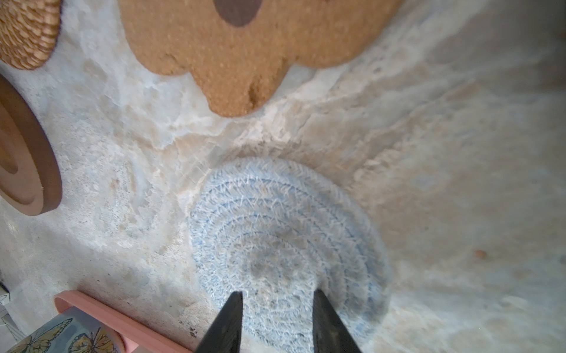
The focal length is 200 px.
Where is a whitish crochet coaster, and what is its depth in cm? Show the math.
Position in the image: (286, 238)
Edges: (197, 201), (384, 314)
Apparent span = √((384 − 197)² + (314 − 201)²) = 218 px
True span ≈ 10.1 cm
Distance = focal length × true span ÷ apparent span = 200 × 10.1 ÷ 218 = 9.3 cm
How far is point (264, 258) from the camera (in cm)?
9.6
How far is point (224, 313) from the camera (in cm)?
7.7
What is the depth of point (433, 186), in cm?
6.6
